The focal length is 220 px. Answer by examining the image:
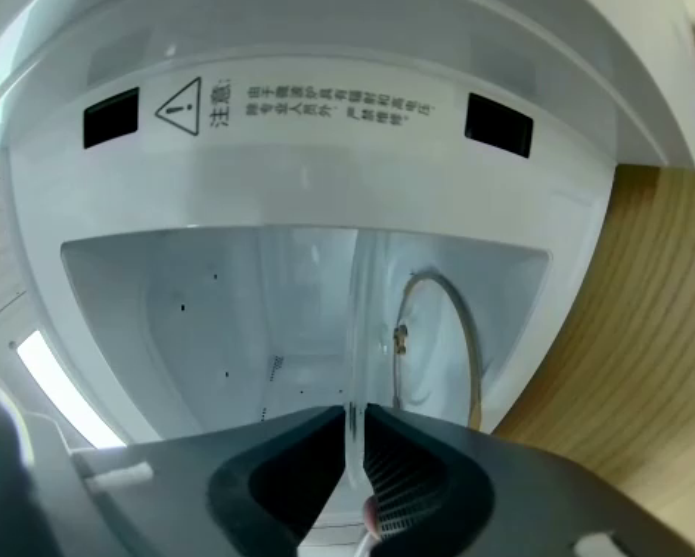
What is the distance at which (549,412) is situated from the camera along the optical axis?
0.254 ft

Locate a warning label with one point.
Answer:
(294, 110)

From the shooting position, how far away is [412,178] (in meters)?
0.05

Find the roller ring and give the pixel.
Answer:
(469, 343)

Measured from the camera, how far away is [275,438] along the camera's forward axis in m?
0.07

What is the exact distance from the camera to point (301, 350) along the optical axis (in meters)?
0.42

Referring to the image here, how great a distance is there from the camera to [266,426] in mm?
73

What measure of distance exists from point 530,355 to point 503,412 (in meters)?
0.04

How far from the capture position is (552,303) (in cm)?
6.5

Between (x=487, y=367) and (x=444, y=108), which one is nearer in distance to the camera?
(x=444, y=108)

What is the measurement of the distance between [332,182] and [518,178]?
0.05m

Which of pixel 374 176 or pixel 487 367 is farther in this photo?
pixel 487 367

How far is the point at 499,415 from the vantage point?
0.09 metres

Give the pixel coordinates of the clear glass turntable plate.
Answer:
(356, 343)

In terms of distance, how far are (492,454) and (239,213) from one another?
10.2 cm

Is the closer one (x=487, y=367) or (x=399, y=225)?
(x=399, y=225)

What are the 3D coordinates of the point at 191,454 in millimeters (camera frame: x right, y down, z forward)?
(-51, 54, 49)

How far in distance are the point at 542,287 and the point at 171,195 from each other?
11.4 centimetres

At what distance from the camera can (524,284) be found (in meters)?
0.07

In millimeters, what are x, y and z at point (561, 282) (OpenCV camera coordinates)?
(78, -1, 62)
